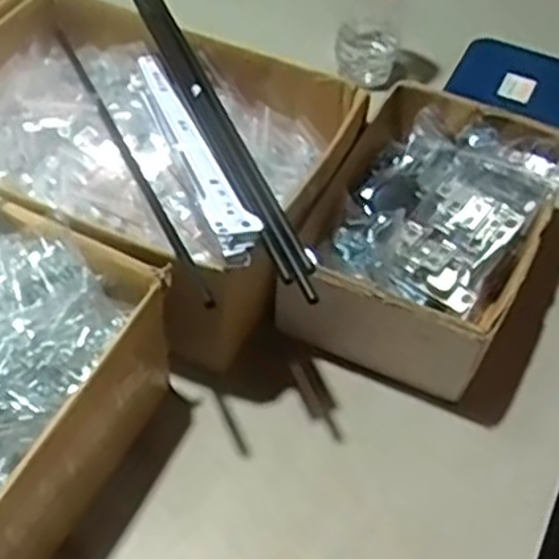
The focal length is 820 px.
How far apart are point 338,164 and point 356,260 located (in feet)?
0.253

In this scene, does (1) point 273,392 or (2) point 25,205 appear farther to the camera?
(1) point 273,392

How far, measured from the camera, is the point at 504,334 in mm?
669

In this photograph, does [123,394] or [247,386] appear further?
[247,386]

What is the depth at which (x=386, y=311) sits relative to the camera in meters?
0.600

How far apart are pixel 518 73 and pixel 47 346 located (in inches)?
23.69

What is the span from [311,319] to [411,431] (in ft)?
0.374

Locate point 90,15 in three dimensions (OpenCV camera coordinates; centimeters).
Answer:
(-18.2, -25.2, 80.0)

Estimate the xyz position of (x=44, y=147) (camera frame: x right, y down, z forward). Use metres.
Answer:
(-0.190, -0.106, 0.664)

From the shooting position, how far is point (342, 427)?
62.1 centimetres

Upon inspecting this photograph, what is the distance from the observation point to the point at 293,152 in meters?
0.726

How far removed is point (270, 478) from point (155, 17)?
414mm

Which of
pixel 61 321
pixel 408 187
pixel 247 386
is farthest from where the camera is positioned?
pixel 408 187

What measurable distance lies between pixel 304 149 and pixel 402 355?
213 millimetres

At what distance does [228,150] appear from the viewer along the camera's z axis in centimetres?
62.1

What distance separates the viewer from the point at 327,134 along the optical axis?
74.3 centimetres

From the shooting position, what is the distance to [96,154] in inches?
25.83

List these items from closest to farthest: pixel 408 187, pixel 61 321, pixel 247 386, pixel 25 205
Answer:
pixel 61 321 < pixel 25 205 < pixel 247 386 < pixel 408 187

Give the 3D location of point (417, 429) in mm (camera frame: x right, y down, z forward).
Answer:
(104, 114, 623)

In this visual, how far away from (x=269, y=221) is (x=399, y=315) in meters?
0.116

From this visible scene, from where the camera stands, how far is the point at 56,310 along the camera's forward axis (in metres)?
0.537

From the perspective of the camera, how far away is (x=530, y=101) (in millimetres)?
867

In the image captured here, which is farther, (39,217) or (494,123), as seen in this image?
(494,123)
